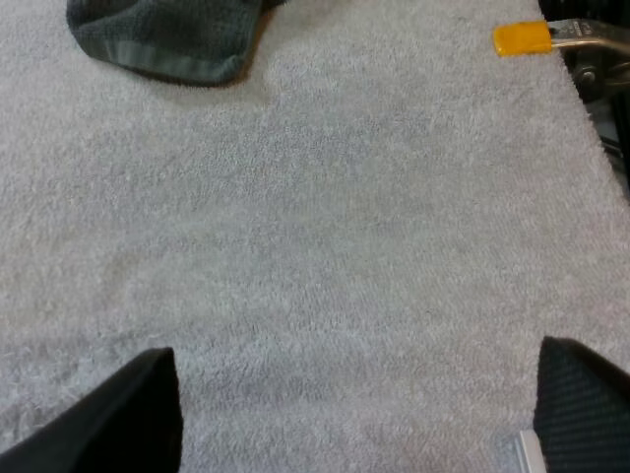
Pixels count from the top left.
How far off is point (258, 96) from whoever took this picture? Give it in centimetres. Just the number. 41.6
how far away is point (61, 303) from the camera in this shot
Give it in centimetres. Just the number. 35.1
Of point (65, 395) and point (574, 377), which is a longer way from the camera? point (65, 395)
Using depth, how far is point (259, 119) from point (258, 96)? Give it in centimetres. Just the number. 2.3
